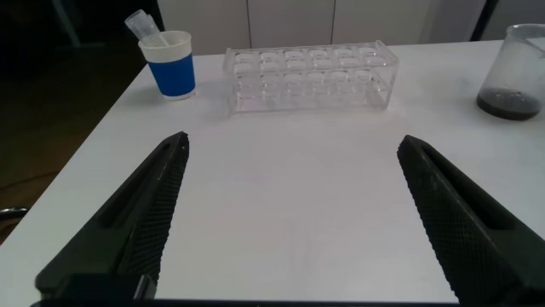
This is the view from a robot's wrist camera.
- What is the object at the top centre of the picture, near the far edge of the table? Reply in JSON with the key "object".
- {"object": "clear plastic rack"}
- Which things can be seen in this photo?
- A paper cup with clear plastic items in it, a clear rack, a clear container with something dark at the bottom, a white table and two black gripper fingers.
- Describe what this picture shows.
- A gripper with two black fingers faces a white tabletop that has a cup, a clear plastic rack and a clear container along its far side.
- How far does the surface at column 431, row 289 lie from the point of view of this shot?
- Roughly 21.3 cm.
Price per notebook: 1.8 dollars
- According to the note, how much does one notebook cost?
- 1.8 dollars
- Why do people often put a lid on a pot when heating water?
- A lid keeps the heat in, so the water boils sooner.
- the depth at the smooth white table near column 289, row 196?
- Roughly 29.1 cm.
